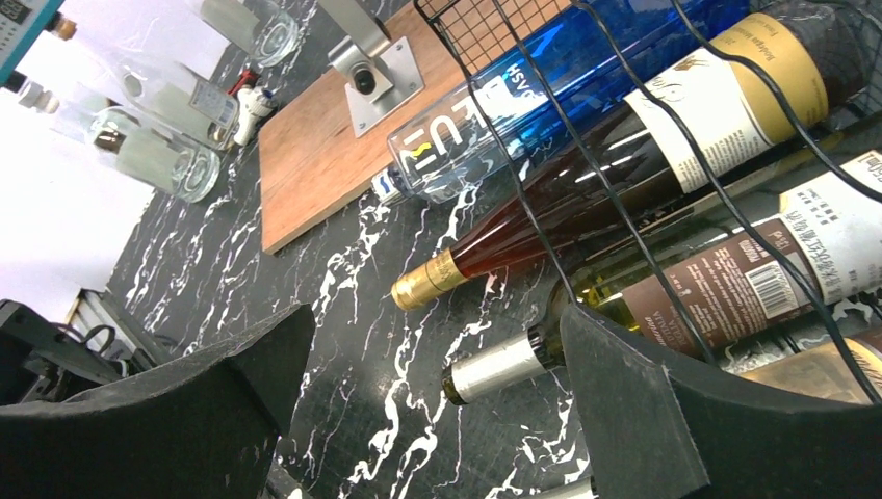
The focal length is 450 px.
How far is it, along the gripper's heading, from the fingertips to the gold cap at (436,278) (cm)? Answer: About 12.9 cm.
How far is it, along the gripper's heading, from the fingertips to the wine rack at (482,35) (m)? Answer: That'd be 0.391 m.
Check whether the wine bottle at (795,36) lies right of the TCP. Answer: Yep
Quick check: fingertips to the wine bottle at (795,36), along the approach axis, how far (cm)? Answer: 15.3 cm ahead.
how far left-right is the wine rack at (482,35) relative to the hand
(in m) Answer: Should be 0.049 m right.
